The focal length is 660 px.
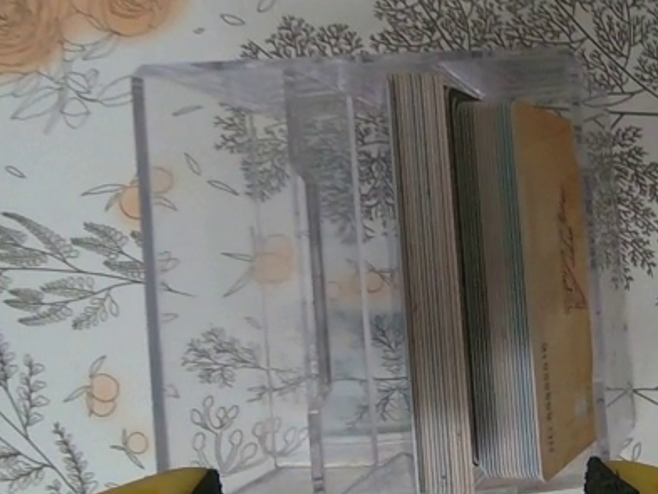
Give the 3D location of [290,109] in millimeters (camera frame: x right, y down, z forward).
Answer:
(-12, -43, 207)

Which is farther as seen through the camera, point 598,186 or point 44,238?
point 44,238

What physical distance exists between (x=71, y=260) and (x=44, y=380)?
0.040 metres

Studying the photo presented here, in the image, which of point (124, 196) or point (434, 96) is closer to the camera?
point (434, 96)

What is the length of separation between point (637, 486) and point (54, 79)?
21.1cm

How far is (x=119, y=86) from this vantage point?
21.8cm

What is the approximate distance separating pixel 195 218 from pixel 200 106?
3.6 cm

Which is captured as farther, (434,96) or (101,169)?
(101,169)

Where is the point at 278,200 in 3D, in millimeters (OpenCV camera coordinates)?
(-15, -15, 208)

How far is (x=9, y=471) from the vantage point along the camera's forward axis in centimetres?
22.2

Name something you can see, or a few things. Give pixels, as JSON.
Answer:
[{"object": "clear box", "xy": [243, 298]}, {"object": "credit cards", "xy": [501, 298]}]

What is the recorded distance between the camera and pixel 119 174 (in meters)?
0.217

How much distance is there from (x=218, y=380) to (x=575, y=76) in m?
0.145

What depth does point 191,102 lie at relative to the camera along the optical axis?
0.213 metres

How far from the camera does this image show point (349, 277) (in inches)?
7.99

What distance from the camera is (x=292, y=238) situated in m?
0.206

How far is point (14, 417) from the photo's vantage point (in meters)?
0.222

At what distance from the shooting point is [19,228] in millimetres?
223
